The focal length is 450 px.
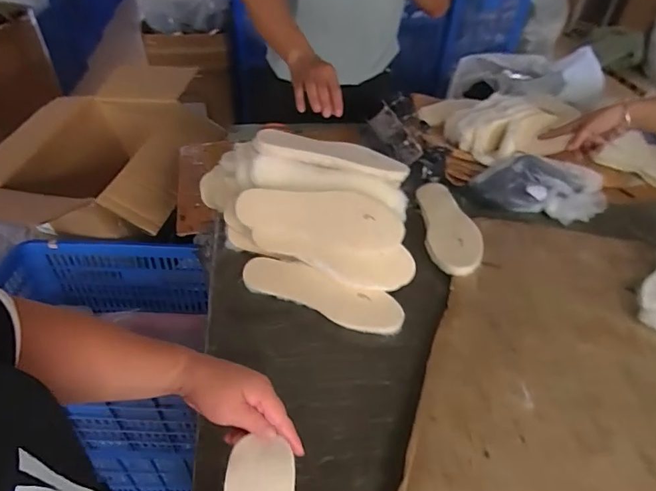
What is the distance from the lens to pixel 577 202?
92.1 cm

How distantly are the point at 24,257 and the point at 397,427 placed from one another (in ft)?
3.38

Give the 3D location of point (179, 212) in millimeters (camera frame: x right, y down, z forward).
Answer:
(-320, -70, 946)

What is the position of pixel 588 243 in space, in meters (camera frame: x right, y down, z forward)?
(0.473, -0.002, 0.834)

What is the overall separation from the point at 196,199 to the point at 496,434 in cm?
71.6

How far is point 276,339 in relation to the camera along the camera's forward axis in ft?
2.26

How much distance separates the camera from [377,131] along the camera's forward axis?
118.1cm

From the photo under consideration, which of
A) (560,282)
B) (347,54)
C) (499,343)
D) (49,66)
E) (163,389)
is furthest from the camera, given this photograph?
(49,66)

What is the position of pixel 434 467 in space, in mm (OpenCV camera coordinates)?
(125, 263, 523)

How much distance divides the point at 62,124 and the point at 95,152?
4.74 inches

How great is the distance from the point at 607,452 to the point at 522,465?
103 mm

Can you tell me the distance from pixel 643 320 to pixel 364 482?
0.48 metres

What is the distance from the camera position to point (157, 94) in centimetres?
131.9

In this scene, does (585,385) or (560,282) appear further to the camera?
(560,282)

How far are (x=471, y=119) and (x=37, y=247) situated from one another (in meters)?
1.10

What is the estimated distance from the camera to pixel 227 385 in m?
0.44

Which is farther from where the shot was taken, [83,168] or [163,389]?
[83,168]

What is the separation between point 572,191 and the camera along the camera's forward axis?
0.94 meters

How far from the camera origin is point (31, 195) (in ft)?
3.51

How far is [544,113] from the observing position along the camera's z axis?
1.09 meters

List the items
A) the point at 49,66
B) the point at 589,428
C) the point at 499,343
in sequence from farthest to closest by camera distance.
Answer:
the point at 49,66, the point at 499,343, the point at 589,428

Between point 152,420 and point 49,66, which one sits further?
point 49,66

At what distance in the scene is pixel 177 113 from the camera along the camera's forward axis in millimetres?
1328
